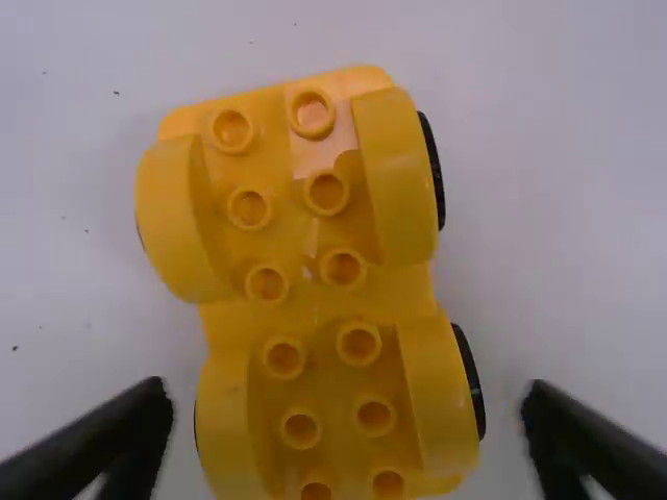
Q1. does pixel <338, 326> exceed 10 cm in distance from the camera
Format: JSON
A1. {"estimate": false}

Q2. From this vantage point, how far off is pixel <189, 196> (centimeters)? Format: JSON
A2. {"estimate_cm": 7.6}

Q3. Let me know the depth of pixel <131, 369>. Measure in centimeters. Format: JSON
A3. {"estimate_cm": 11.3}

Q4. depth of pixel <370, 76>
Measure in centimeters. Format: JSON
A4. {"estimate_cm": 8.3}

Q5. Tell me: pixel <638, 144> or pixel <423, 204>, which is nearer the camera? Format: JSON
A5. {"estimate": "pixel <423, 204>"}

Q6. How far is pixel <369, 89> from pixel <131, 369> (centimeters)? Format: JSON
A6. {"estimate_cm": 9.7}

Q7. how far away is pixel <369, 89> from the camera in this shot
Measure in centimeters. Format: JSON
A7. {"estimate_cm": 8.2}

